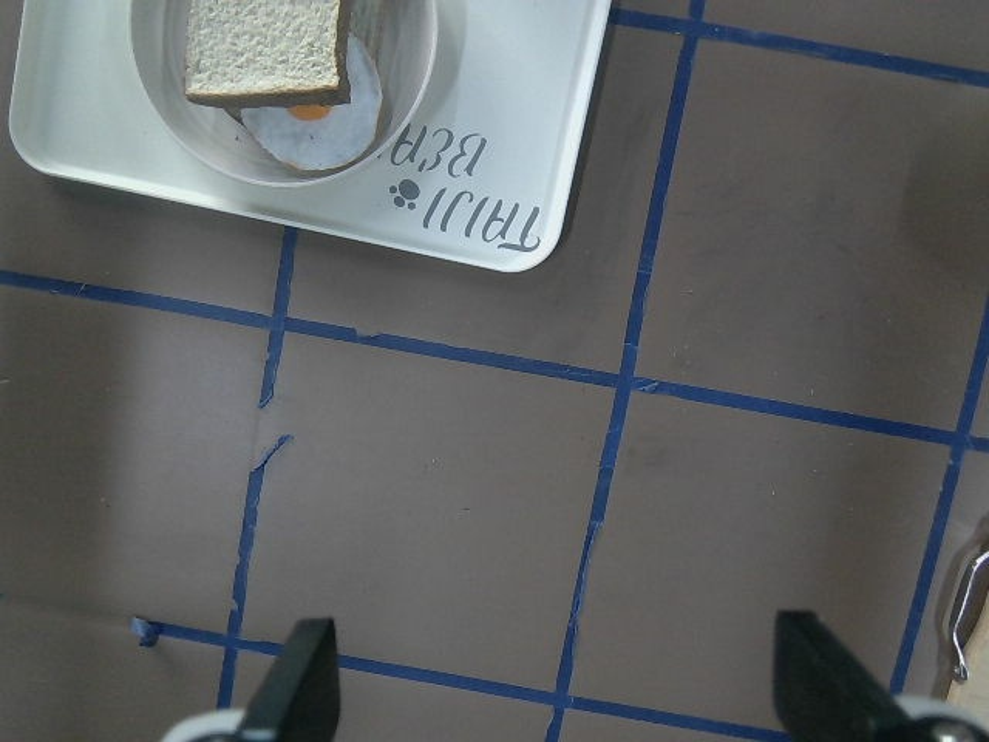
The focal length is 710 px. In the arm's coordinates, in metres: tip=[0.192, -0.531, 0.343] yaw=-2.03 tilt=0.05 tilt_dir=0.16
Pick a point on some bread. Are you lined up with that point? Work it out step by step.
Bread: pixel (255, 53)
Going straight down, the gripper lands at: (532, 429)
Error right in the picture: about -0.156 m
Error up in the picture: about 0.231 m
Picture right, in the arm's axes = (cos(yaw), sin(yaw)) = (cos(-2.03), sin(-2.03)) = (-0.443, -0.896)
Picture up, in the arm's axes = (-sin(yaw), cos(yaw)) = (0.896, -0.443)
Move = error right * picture right + error up * picture up = -0.156 * (-0.443, -0.896) + 0.231 * (0.896, -0.443) = (0.276, 0.037) m
Target = tip + move = (0.192, -0.531) + (0.276, 0.037) = (0.468, -0.494) m
Distance to move = sqrt(0.276^2 + 0.037^2) = 0.278 m
Lined up (within 0.02 m)? 0.278 >= 0.02, so no
